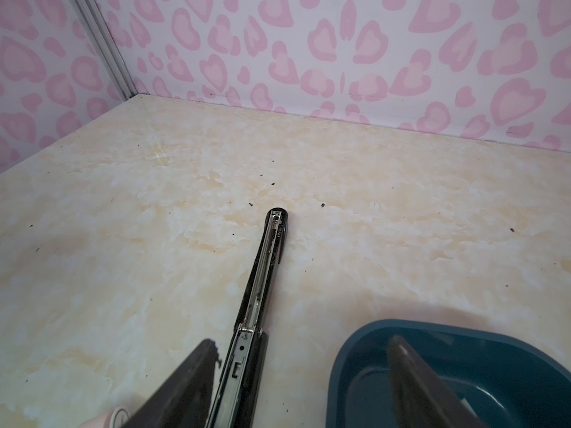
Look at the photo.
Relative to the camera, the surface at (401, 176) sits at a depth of 37 centimetres.
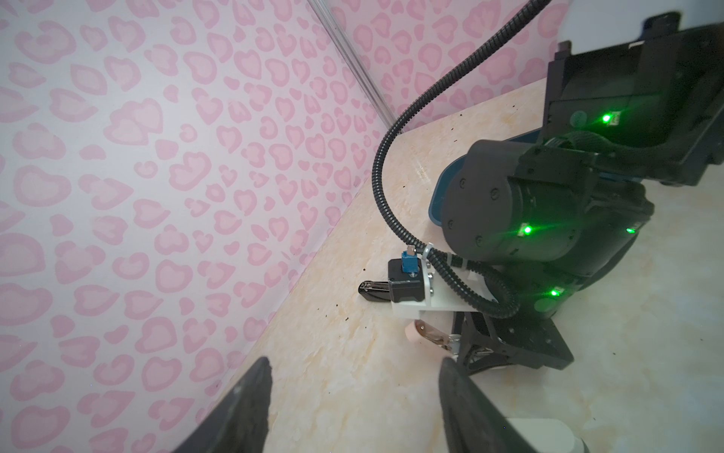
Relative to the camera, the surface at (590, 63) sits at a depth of 16 centimetres.
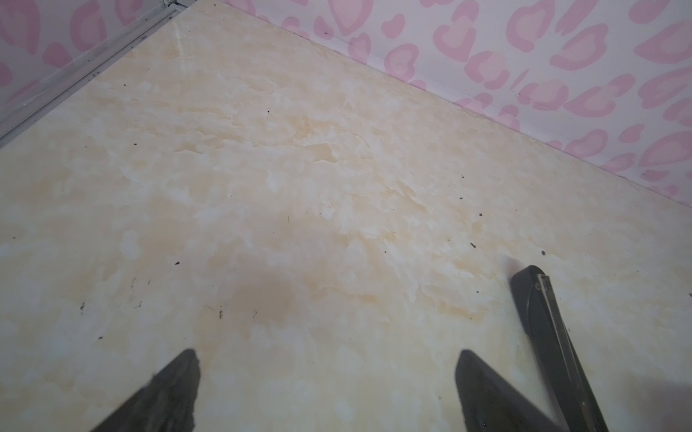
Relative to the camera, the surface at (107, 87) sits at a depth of 27 centimetres.
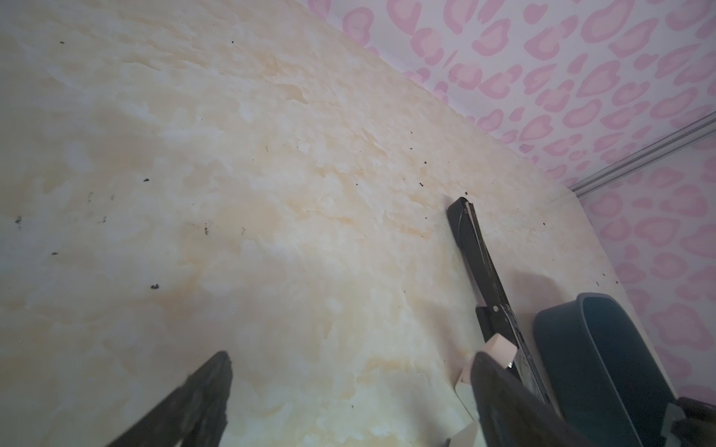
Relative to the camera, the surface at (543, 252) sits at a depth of 47 centimetres.
